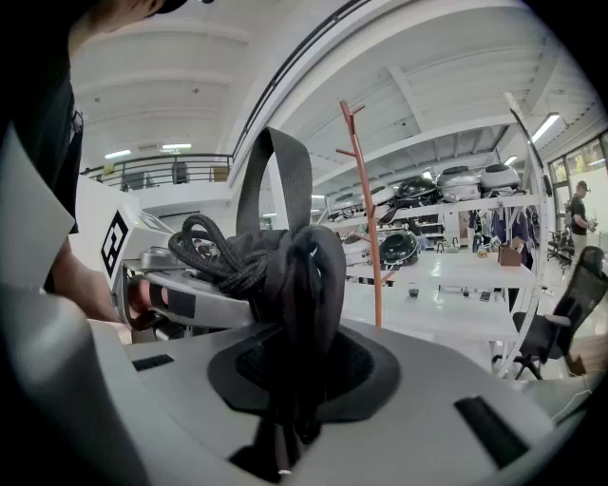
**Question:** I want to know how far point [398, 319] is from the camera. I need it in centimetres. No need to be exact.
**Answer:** Approximately 99cm.

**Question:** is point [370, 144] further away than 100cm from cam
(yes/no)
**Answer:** Yes.

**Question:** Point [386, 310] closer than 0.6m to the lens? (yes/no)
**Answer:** No.

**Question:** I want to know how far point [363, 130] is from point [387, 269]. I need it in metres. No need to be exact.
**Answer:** Approximately 2.32m.

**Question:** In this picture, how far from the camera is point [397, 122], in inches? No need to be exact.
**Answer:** Approximately 66in.

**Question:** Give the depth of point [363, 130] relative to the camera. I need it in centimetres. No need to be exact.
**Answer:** Approximately 194cm.

